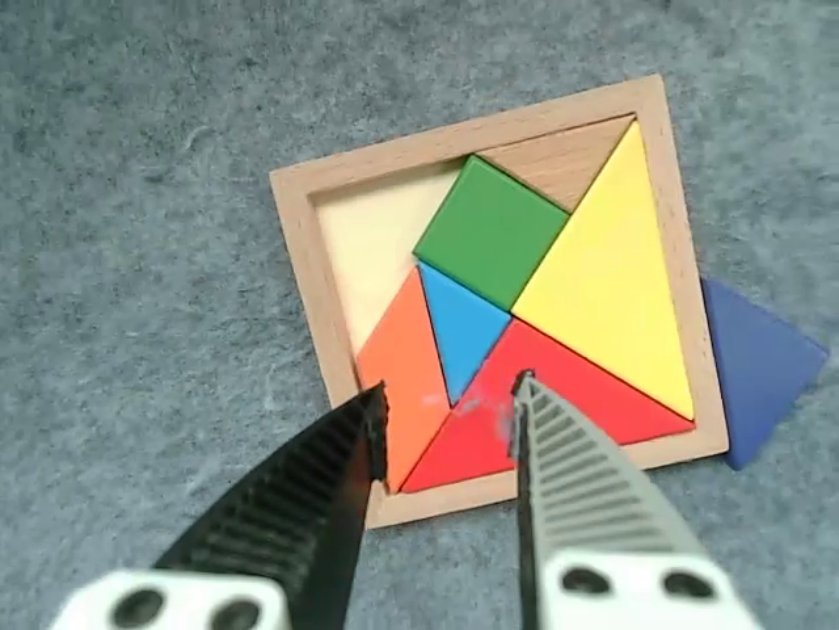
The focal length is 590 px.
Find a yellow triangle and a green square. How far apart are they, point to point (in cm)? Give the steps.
Yellow triangle: pixel (608, 282), depth: about 18.0 cm
Green square: pixel (492, 230), depth: about 17.9 cm
Gap across the image: about 3.9 cm
Depth gap = 18.0 - 17.9 = 0.1 cm
Distance = sqrt(gap across the image^2 + depth gap^2) = sqrt(3.9^2 + 0.1^2) = 3.9 cm
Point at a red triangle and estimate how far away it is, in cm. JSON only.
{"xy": [578, 394], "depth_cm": 18.5}
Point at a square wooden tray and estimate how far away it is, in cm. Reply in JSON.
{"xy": [458, 146], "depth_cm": 17.7}
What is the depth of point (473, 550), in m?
0.203
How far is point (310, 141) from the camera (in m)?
0.187
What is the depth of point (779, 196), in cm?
18.4
